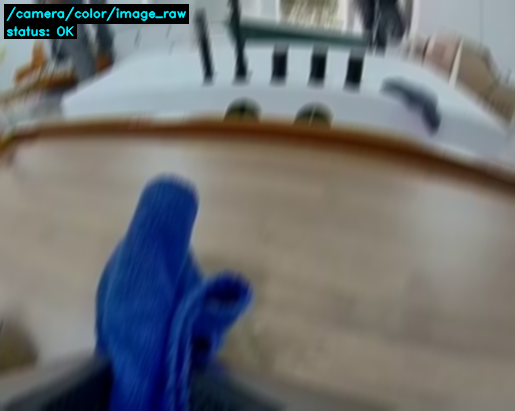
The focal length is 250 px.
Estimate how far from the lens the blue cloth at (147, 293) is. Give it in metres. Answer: Approx. 0.086 meters.
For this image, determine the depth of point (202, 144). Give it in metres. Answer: Approx. 0.227 meters.
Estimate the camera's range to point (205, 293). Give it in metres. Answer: Approx. 0.094 meters.
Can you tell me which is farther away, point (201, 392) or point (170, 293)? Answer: Point (170, 293).
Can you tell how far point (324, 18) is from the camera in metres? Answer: Approx. 3.129 meters.
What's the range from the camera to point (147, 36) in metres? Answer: Approx. 2.723 meters.
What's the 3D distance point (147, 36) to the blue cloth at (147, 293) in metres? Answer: Approx. 3.594 meters.
